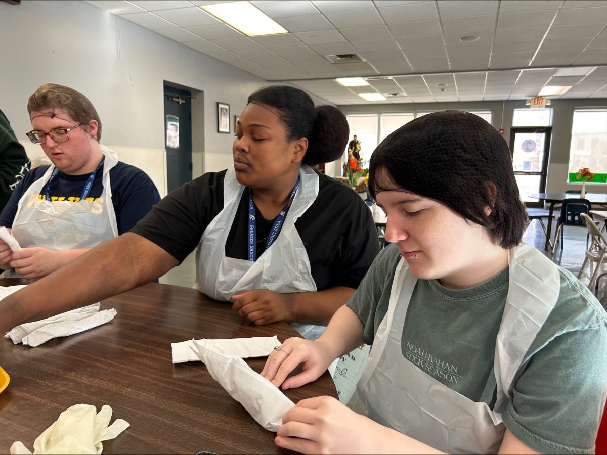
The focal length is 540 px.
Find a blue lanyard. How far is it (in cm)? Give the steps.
Pixel: (273, 227)
Endpoints: (249, 260), (298, 177)
Size in pixels = √((298 - 249)² + (260 - 177)²) = 96 px
Actual size ≈ 21.2 cm
Depth = focal length · actual size / size in pixels = 540 · 21.2 / 96 = 119.2 cm
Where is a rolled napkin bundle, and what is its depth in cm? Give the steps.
Pixel: (225, 347)
Endpoints: (172, 351), (279, 345)
Size in pixels = √((279 - 172)² + (351 - 345)²) = 107 px
Actual size ≈ 18.7 cm
Depth = focal length · actual size / size in pixels = 540 · 18.7 / 107 = 94.4 cm
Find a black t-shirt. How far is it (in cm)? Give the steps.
Pixel: (316, 227)
Endpoints: (147, 214), (377, 241)
Size in pixels = √((377 - 147)² + (241 - 214)²) = 232 px
Actual size ≈ 51.4 cm
Depth = focal length · actual size / size in pixels = 540 · 51.4 / 232 = 119.6 cm
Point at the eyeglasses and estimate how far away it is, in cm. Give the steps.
Pixel: (52, 134)
Endpoints: (27, 136), (83, 124)
Size in pixels = √((83 - 27)² + (136 - 124)²) = 57 px
Actual size ≈ 15.1 cm
Depth = focal length · actual size / size in pixels = 540 · 15.1 / 57 = 143.1 cm
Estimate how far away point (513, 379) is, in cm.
74.1
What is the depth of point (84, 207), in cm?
142.1
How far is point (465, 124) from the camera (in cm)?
74.5
